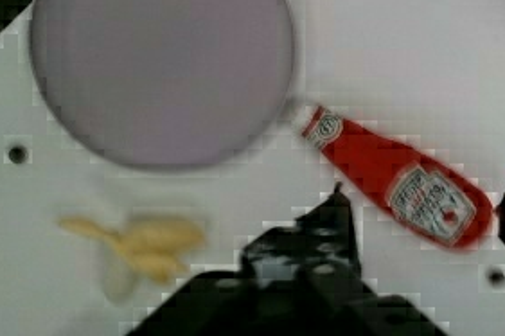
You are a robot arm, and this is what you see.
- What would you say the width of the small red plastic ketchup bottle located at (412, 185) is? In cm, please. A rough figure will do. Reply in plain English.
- The real-world width of the small red plastic ketchup bottle located at (412, 185) is close to 6 centimeters.
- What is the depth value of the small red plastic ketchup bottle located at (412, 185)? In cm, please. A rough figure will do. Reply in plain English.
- The camera sees the small red plastic ketchup bottle located at (412, 185) at a depth of 50 centimeters.
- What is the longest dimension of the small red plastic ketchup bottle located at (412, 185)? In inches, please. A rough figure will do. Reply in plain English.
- The maximum extent of the small red plastic ketchup bottle located at (412, 185) is roughly 8 inches.
